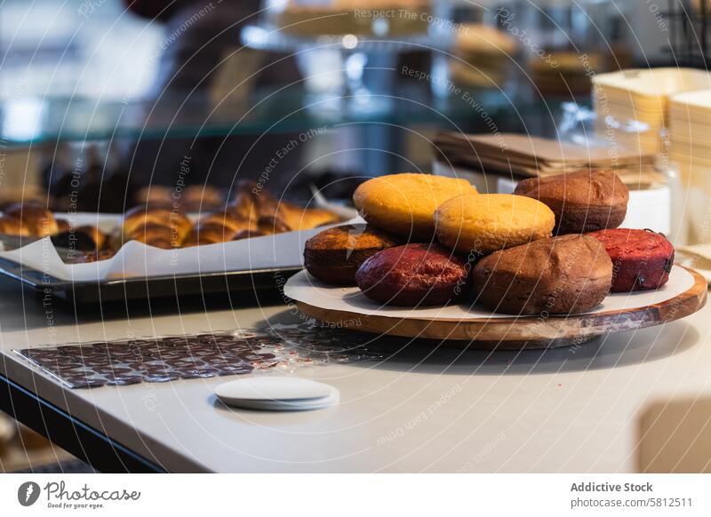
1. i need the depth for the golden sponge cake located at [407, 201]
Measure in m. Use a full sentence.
Looking through the camera, the golden sponge cake located at [407, 201] is about 1.181 m away.
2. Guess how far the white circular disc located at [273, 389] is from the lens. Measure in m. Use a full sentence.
The estimated depth of the white circular disc located at [273, 389] from the camera is 1.032 m.
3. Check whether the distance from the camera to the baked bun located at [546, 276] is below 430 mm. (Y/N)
N
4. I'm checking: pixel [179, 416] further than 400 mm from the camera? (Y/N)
Y
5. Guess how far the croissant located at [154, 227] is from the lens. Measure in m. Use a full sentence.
The distance between the lens and the croissant located at [154, 227] is 1.399 m.
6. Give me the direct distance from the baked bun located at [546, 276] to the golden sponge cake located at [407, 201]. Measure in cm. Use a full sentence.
From the baked bun located at [546, 276] to the golden sponge cake located at [407, 201] it is 15.3 cm.
